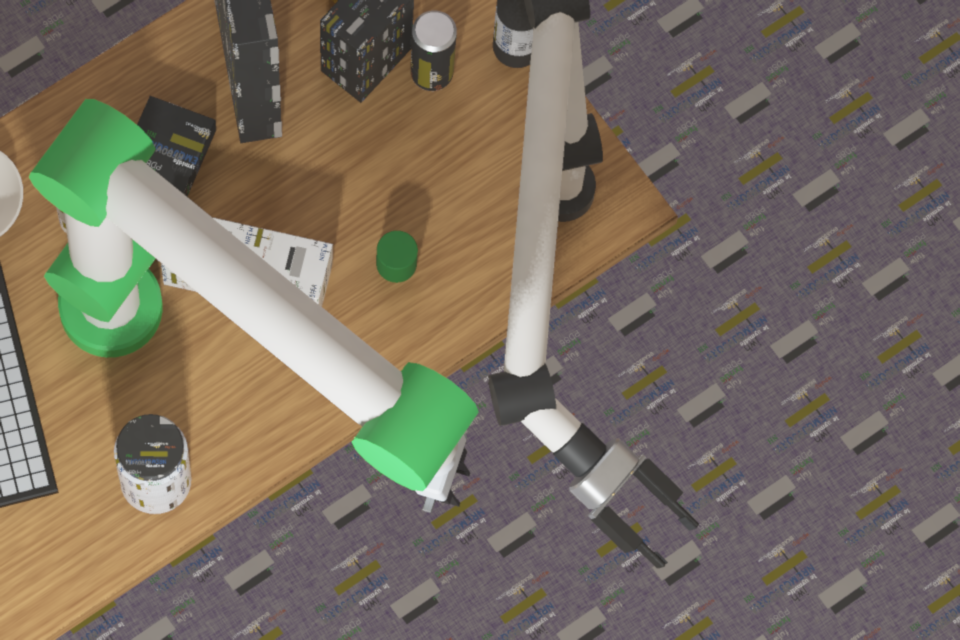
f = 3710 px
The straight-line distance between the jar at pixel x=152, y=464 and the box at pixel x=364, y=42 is 0.57 meters.
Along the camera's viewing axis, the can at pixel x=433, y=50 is 4.41 meters out.
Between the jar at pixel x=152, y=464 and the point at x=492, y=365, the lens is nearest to the jar at pixel x=152, y=464.
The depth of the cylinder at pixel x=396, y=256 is 4.41 meters.
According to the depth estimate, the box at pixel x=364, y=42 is 4.38 meters from the camera.
